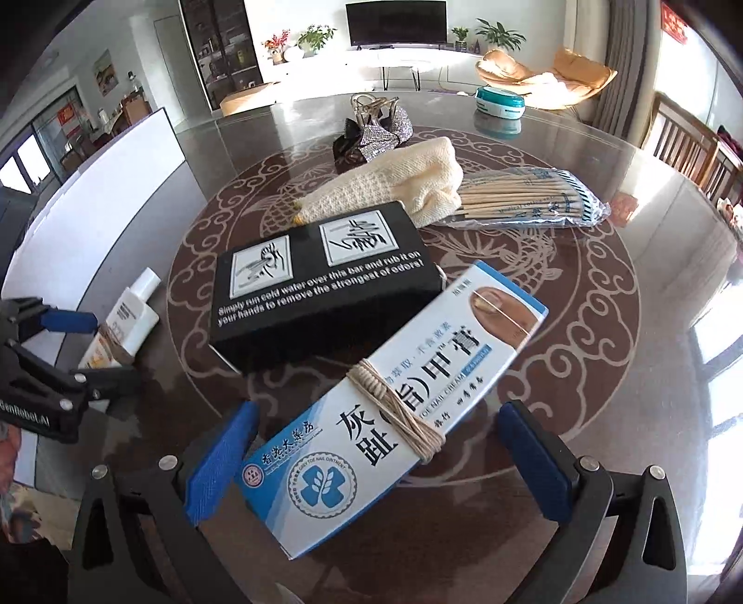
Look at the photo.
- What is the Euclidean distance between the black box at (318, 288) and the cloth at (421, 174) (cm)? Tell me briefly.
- Around 8.8 centimetres, point to point.
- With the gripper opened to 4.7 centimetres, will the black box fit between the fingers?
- no
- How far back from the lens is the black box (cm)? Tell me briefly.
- 10.7 centimetres, roughly.
